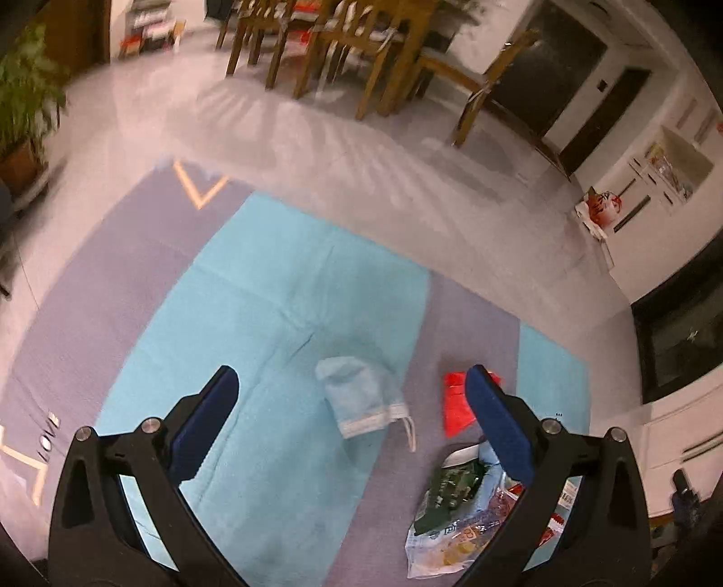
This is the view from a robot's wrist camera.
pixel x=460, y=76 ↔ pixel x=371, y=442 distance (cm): 160.2
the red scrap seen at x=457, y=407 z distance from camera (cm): 24.9
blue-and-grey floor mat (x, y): x=280, y=289
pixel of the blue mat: x=280, y=316
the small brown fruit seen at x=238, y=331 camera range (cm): Not in this picture
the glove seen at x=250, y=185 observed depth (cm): Not in view
